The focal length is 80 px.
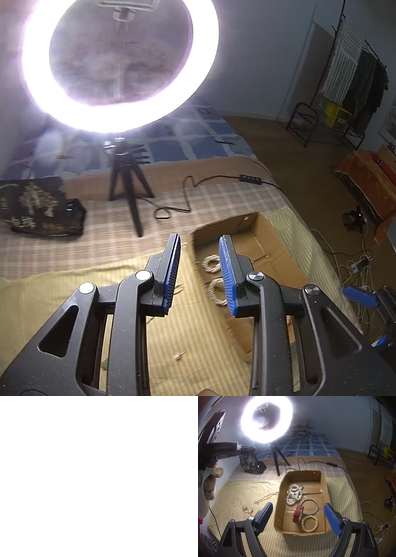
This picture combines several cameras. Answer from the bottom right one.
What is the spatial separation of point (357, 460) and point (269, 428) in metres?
1.509

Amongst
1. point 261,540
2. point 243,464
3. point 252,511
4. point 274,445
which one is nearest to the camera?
point 261,540

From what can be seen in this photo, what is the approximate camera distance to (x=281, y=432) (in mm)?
311

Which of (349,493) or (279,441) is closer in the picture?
(349,493)

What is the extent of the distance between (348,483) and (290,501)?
30.6 cm

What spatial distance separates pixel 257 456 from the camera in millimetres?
760

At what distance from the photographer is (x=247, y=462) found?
456 millimetres

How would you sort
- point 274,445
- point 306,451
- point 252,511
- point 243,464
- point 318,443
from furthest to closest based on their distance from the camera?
point 318,443, point 306,451, point 243,464, point 274,445, point 252,511

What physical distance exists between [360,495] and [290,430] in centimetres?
124.1

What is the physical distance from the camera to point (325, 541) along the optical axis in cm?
18.9

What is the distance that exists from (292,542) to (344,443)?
1.896m

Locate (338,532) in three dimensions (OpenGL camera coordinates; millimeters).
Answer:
(46, -56, -62)

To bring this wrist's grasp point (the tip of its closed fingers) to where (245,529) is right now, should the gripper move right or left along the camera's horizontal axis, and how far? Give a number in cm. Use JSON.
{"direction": "left", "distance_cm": 5.1}

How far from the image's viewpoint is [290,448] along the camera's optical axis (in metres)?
0.757

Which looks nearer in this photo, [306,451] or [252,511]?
[252,511]

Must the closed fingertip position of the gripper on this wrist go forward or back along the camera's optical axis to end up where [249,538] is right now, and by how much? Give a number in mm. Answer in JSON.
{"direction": "back", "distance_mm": 88}

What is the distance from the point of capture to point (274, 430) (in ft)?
0.968

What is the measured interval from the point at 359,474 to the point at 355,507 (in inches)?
35.48

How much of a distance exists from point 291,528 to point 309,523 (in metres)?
0.065

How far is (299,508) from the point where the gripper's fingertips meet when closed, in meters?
0.111

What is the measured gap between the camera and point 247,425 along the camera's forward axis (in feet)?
0.824

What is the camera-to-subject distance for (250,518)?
68mm

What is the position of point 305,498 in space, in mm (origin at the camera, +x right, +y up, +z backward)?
(33, -68, -315)

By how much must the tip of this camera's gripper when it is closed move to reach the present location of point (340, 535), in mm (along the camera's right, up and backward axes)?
(43, -18, 74)

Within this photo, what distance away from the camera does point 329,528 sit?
0.572 ft

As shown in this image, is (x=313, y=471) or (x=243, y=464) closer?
(x=313, y=471)

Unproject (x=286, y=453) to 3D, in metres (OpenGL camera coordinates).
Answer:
(-0.102, 0.267, -0.677)
